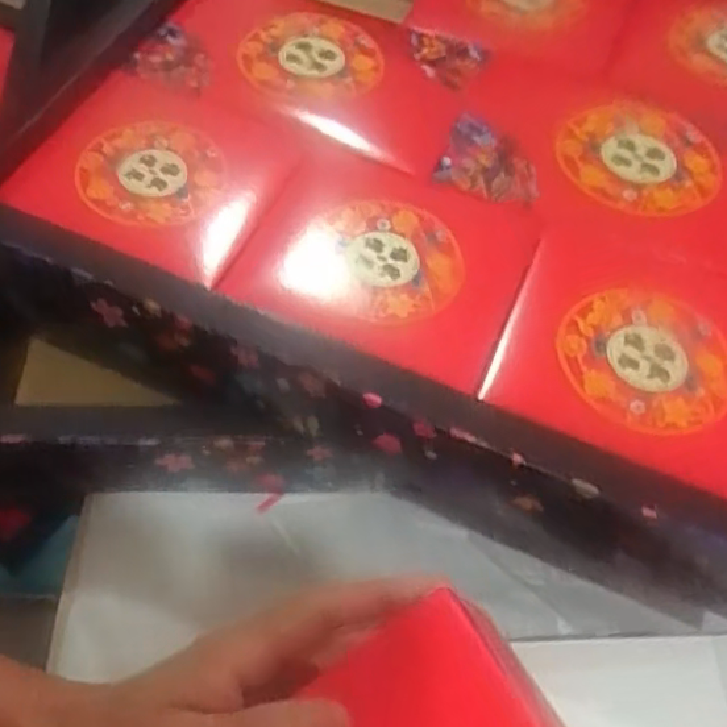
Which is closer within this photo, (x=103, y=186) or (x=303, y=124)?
(x=103, y=186)

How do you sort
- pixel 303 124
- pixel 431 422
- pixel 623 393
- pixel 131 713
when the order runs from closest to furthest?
pixel 131 713 → pixel 431 422 → pixel 623 393 → pixel 303 124

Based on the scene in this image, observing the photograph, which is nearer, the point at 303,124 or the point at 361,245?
the point at 361,245

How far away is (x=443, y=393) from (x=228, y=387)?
10.2 centimetres

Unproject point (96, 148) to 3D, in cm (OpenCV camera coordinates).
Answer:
(-14.5, -11.5, 42.1)

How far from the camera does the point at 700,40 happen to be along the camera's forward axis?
20.99 inches

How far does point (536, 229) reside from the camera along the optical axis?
1.367 ft

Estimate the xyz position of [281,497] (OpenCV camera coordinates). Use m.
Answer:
(-0.047, 0.074, 0.428)

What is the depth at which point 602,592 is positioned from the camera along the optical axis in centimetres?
42.2

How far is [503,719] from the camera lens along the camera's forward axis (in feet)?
0.685

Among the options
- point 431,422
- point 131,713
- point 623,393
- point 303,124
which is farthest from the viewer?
point 303,124

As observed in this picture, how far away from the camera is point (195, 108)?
1.504 feet

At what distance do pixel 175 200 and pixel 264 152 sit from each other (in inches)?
2.92

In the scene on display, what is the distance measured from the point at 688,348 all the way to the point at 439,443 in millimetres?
137

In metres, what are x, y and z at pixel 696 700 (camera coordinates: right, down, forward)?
(0.138, 0.144, 0.347)

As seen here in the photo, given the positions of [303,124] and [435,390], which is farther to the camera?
[303,124]

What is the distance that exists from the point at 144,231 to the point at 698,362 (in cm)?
27.4

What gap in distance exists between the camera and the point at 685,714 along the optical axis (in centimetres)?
34.5

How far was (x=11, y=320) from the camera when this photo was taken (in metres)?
0.455

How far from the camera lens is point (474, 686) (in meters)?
0.214

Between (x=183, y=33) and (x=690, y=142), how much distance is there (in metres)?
0.298

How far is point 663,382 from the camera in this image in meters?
0.377

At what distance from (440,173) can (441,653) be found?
29.3 centimetres
